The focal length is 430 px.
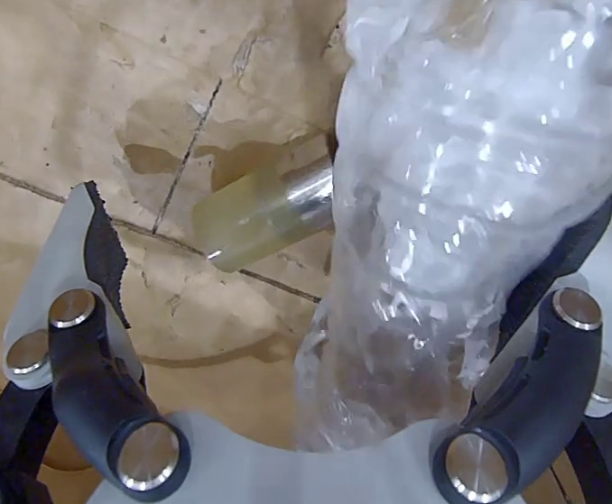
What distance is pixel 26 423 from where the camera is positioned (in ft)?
0.26

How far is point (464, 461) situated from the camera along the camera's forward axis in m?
0.06

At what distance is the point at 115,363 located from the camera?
79 millimetres

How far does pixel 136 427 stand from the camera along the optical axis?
0.07 meters

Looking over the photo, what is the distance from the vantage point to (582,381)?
72 mm

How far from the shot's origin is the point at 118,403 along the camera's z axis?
0.07 m

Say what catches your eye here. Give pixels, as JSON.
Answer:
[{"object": "tube", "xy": [262, 215]}, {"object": "crumpled clear bottle", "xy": [528, 47]}]

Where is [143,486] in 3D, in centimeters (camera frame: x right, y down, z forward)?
(-2.2, 3.1, 6.3)

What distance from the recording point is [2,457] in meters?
0.08

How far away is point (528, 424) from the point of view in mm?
69
